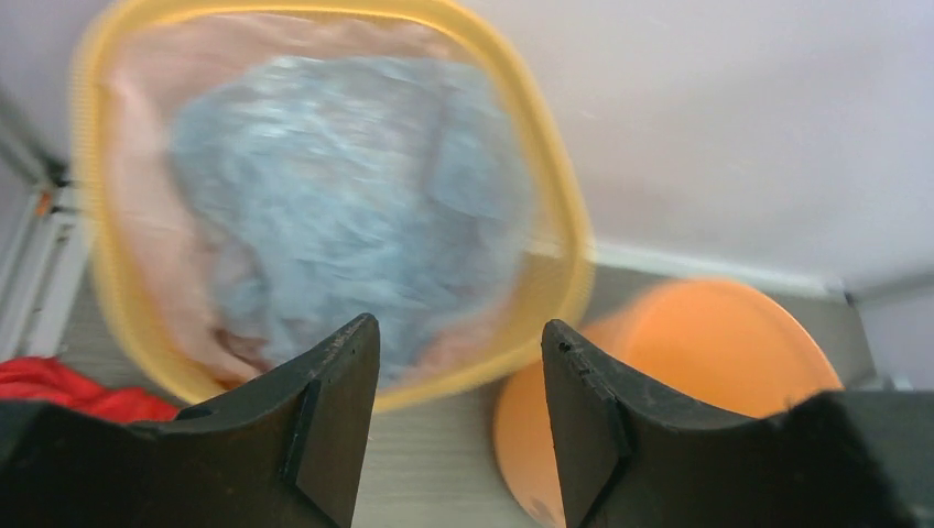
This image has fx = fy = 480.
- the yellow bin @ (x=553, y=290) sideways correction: 5.6 centimetres to the right
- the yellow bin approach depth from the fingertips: 9.4 centimetres
